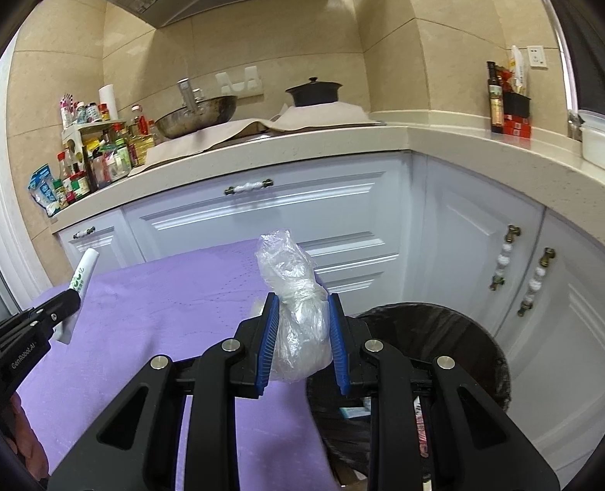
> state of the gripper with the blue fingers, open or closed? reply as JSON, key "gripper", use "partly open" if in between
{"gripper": "partly open"}
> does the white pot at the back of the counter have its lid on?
The pot is black, not white, and its lid is on.
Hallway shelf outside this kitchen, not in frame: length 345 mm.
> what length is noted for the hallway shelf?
The hallway shelf is noted as 345 mm long.
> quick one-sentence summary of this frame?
A kitchen with pale cabinets and a curved counter, seen past a gripper with a clear plastic bag between its fingers, next to a black-lined trash bin and a purple surface.
> When you look at this photo, can you tell me which of the two, the spot at pixel 463,203 or the spot at pixel 164,184, is positioned farther away from the camera that took it?
the spot at pixel 164,184
> What distance separates the spot at pixel 337,79 from the camera? No need to be exact.
about 899 mm
> How far back from the lens is the black-lined trash bin @ 458,340? No need to be exact.
about 292 mm
